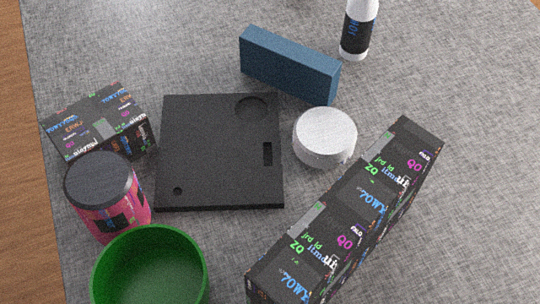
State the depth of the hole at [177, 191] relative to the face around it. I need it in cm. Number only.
0.6

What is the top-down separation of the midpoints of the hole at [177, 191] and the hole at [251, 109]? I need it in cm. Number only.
15.9

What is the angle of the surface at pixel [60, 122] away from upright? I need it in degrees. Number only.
90

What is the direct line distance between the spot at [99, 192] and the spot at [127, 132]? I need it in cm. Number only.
11.8

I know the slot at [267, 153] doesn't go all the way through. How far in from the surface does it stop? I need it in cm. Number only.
1.1

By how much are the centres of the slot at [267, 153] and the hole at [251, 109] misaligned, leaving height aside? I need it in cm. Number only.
7.8

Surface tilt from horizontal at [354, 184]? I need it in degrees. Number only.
0

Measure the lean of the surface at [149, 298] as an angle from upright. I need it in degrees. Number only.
90

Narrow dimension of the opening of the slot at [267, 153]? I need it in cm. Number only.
1.2

